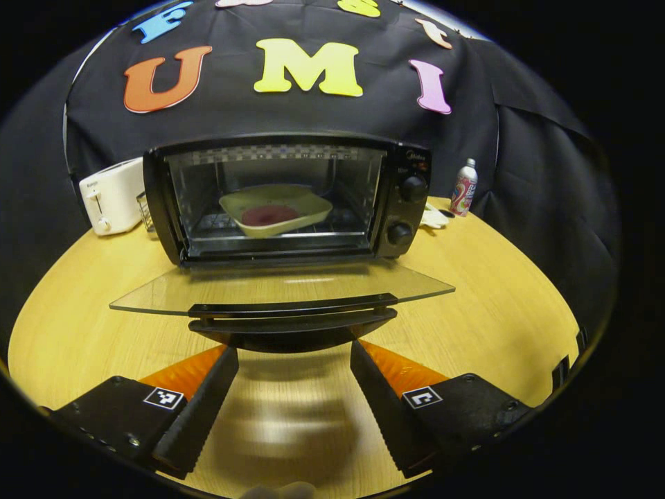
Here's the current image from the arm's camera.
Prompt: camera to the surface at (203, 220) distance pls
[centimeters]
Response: Roughly 26.4 cm from the viewpoint.

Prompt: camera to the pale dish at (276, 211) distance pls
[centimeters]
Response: Roughly 28.8 cm from the viewpoint.

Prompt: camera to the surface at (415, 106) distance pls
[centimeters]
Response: Roughly 54.9 cm from the viewpoint.

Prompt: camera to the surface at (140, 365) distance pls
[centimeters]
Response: Roughly 12.2 cm from the viewpoint.

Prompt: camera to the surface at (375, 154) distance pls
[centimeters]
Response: Roughly 20.9 cm from the viewpoint.

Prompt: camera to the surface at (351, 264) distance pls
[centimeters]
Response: Roughly 30.0 cm from the viewpoint.

